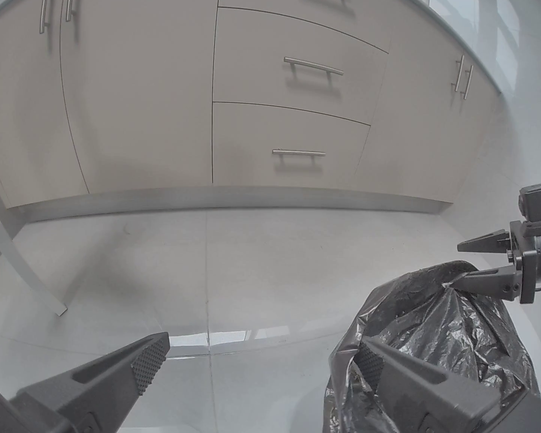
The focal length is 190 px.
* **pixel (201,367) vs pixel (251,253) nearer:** pixel (201,367)
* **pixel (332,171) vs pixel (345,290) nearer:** pixel (345,290)
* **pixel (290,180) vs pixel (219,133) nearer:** pixel (219,133)
